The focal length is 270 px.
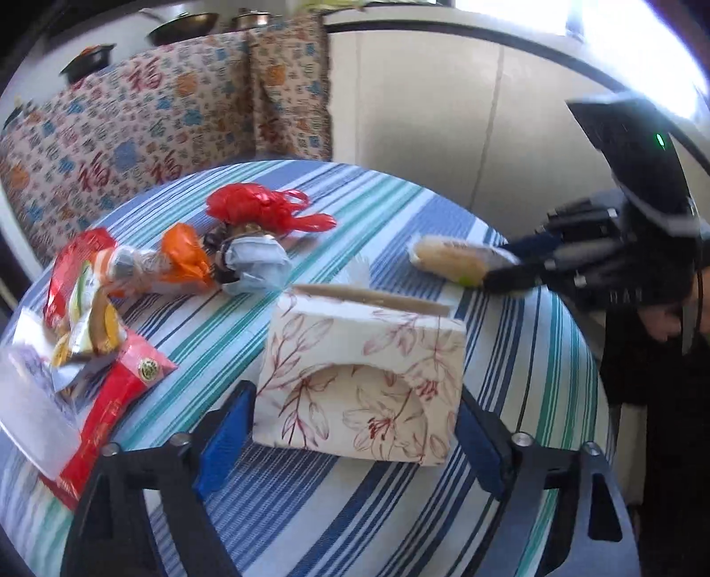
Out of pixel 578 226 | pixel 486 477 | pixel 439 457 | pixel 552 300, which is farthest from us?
pixel 552 300

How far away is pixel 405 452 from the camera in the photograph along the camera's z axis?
3.70 inches

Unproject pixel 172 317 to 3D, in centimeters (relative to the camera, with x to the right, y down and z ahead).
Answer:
(-12.3, 0.7, 16.0)

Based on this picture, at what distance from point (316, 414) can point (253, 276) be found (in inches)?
3.74

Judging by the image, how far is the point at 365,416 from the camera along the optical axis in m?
0.10

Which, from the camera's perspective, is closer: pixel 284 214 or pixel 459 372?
pixel 459 372

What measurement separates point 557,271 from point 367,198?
0.644 ft

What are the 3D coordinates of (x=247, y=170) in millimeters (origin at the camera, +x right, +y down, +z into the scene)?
(-142, -189, 326)

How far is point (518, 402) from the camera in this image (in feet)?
0.41

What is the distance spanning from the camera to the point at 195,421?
117 mm

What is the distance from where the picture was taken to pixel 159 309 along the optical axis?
164mm

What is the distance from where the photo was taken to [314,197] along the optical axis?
262 mm

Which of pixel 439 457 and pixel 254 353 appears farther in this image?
pixel 254 353

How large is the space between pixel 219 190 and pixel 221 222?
35 mm

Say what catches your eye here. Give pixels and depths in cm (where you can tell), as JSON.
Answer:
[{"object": "striped table", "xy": [355, 523], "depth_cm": 9.0}, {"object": "patterned cloth", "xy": [132, 116]}, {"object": "floral tissue pack", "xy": [359, 381], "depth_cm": 10.1}]

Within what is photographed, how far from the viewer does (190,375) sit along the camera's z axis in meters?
0.13

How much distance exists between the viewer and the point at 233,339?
0.15 meters

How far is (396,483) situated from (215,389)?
4.04 inches
